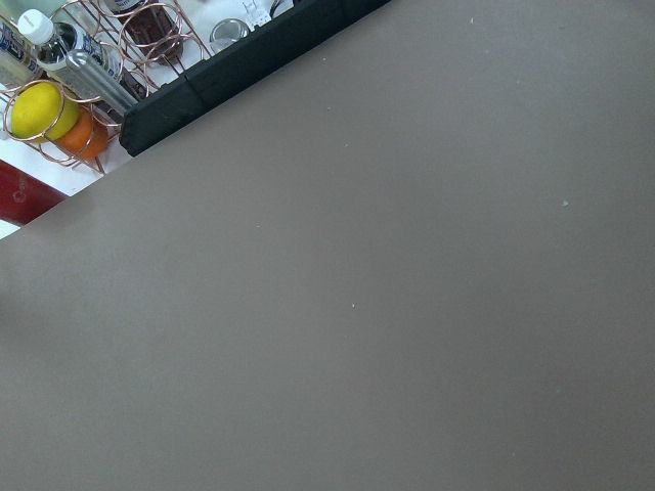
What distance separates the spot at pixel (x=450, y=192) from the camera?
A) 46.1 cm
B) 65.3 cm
A
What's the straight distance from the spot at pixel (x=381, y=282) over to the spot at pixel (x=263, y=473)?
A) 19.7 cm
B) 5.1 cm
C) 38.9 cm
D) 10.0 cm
A
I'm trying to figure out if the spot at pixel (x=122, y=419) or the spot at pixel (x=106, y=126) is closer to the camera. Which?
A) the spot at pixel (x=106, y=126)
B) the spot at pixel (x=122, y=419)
B
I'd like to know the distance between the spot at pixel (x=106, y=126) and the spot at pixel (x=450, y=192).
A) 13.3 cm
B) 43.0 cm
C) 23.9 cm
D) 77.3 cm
B
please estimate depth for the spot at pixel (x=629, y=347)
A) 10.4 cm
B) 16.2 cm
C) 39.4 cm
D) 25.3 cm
C
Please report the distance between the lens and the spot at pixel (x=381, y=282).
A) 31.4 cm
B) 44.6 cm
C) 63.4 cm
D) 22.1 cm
B
